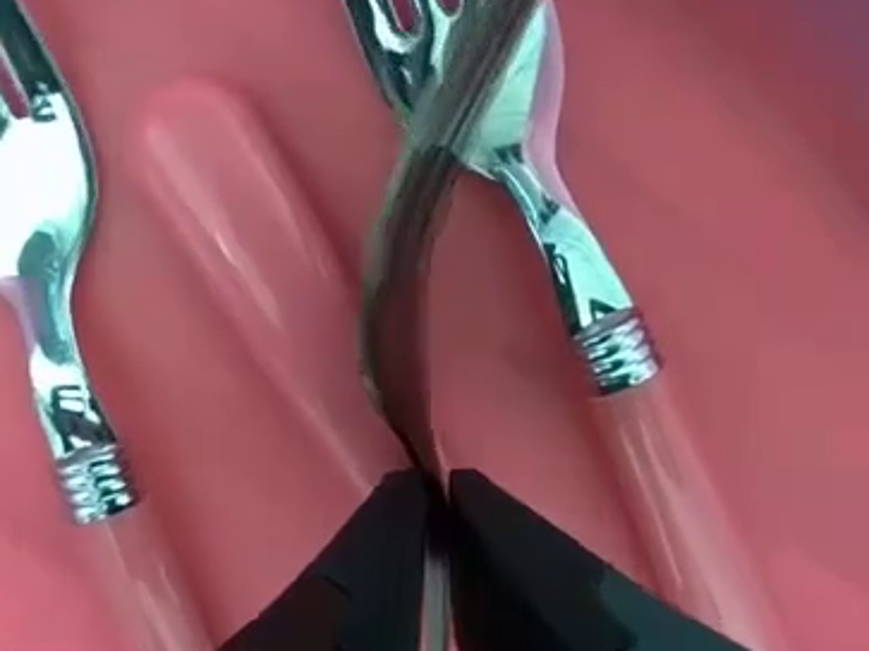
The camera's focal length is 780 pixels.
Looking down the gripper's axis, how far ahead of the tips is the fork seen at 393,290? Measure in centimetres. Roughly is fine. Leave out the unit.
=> 1
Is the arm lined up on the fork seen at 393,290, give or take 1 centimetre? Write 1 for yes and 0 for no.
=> 0
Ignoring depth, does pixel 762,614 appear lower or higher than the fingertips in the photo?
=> lower
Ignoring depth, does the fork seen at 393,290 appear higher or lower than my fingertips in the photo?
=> higher
